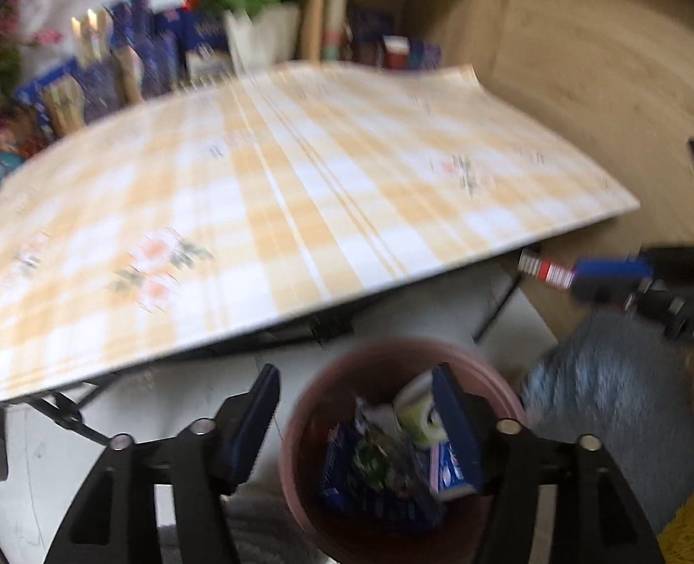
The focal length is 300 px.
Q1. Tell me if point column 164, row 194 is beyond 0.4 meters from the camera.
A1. No

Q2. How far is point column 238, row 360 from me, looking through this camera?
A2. 0.642 meters

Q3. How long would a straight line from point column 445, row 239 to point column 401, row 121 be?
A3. 0.236 meters

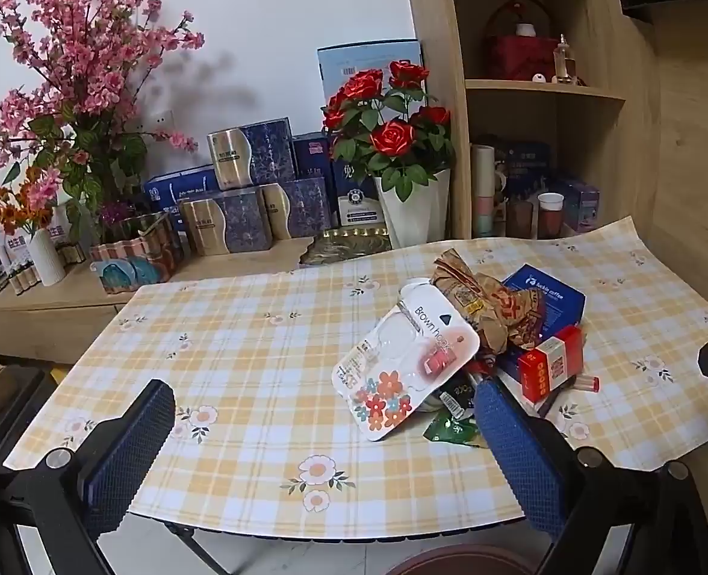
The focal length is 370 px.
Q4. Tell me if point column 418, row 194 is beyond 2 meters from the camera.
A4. No

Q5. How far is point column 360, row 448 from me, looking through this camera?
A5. 0.375 meters

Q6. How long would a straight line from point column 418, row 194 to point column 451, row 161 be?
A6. 0.104 meters

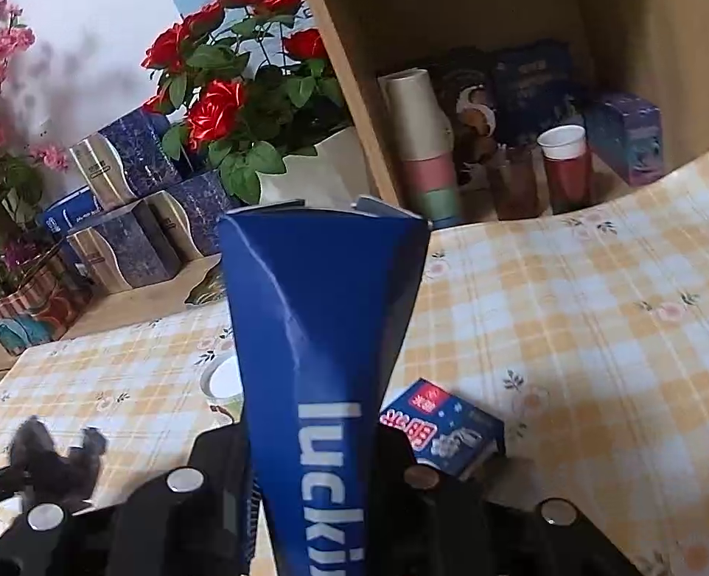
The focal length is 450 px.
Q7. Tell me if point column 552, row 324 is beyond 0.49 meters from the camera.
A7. No

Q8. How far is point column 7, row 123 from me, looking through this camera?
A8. 0.895 meters

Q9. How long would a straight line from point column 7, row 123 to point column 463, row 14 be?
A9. 1.142 meters

